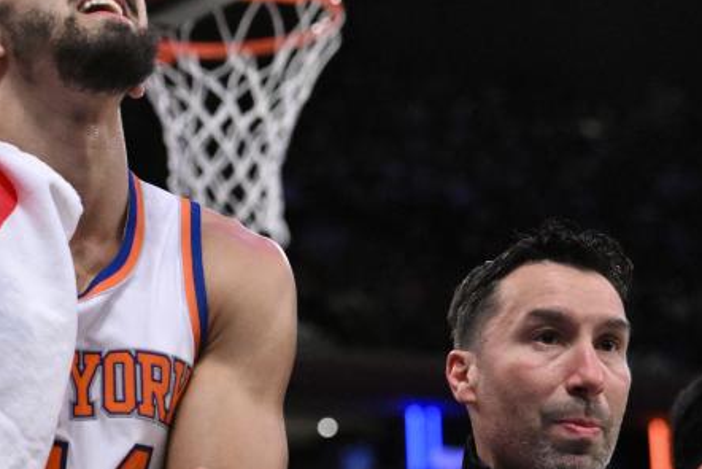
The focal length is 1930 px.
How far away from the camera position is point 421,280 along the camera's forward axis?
19.7m

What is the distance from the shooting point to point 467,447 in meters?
3.32

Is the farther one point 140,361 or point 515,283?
point 515,283

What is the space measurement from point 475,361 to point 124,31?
2.96ft

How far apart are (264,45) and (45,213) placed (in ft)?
17.3

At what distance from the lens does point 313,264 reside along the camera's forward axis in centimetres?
1892

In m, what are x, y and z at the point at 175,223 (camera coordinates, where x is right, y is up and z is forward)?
(-0.25, 0.02, 2.80)

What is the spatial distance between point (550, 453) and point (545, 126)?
1819cm

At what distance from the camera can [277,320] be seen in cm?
271

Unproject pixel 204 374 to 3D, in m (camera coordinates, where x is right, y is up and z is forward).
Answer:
(-0.20, -0.19, 2.64)

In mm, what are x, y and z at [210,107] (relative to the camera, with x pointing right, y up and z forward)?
(-646, 585, 8882)

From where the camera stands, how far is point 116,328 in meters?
2.61

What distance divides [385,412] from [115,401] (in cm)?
1718

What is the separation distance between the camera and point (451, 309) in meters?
3.51

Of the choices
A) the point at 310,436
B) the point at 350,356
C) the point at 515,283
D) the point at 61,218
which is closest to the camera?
the point at 61,218

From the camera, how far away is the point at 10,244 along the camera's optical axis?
238cm

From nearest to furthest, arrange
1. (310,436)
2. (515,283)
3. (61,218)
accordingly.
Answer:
(61,218) → (515,283) → (310,436)

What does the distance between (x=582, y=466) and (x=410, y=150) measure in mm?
17624

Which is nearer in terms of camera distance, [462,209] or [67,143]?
[67,143]

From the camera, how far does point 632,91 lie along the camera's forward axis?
22.8 metres

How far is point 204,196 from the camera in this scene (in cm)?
829

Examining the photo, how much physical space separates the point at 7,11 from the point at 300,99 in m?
5.38
